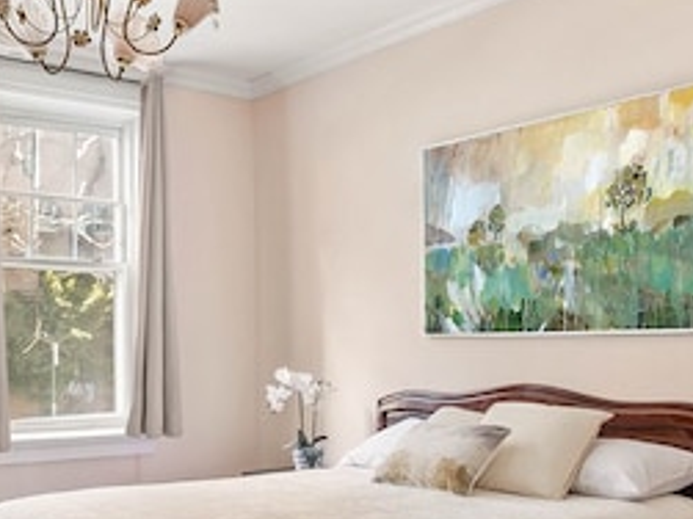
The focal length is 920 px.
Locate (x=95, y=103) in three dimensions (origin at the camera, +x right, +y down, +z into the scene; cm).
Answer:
(-129, -79, 462)

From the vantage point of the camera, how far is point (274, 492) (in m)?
3.13

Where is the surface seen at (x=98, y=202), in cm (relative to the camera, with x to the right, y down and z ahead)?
(-131, -29, 472)

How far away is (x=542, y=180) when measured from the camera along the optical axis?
12.7 feet

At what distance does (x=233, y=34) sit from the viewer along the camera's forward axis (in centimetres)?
456

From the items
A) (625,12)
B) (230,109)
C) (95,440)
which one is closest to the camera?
(625,12)

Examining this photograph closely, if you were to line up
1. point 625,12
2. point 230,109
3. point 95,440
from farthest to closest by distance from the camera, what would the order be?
1. point 230,109
2. point 95,440
3. point 625,12

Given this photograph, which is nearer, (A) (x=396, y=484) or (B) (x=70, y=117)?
(A) (x=396, y=484)

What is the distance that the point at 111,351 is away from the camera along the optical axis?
4.71 metres

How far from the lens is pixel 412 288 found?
4.39 metres

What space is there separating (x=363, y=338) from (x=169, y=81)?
1.74 metres

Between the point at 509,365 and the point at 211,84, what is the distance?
7.68ft

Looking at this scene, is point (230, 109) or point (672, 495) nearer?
point (672, 495)

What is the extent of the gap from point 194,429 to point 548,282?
2.11 m

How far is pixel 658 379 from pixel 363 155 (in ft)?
6.09

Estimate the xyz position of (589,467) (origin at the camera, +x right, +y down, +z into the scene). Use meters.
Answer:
(0.82, 0.73, 3.26)

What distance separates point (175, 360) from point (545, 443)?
205cm

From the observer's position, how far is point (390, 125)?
4574mm

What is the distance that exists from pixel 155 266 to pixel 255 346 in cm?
89

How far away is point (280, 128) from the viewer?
519 cm

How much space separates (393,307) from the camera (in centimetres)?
448

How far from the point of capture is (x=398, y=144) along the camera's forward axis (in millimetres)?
4514

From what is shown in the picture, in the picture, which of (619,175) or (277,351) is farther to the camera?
(277,351)
